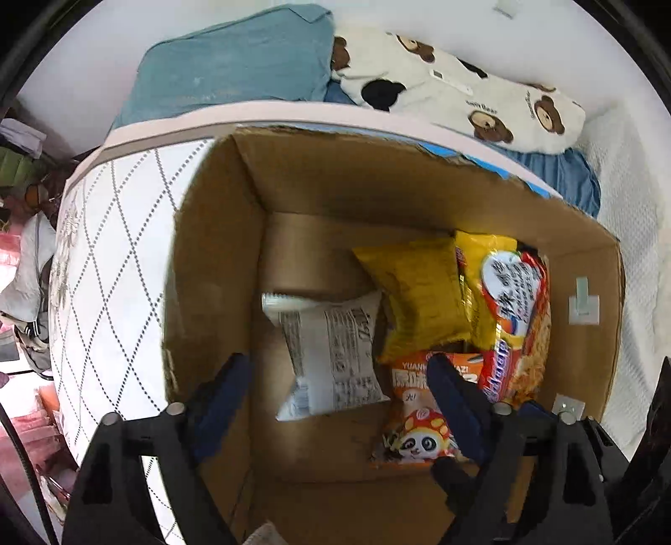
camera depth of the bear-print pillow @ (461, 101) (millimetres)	579
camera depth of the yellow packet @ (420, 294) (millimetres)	156
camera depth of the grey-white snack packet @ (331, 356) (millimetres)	153
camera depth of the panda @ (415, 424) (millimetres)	167
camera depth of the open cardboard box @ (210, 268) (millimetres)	108
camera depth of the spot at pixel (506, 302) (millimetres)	172
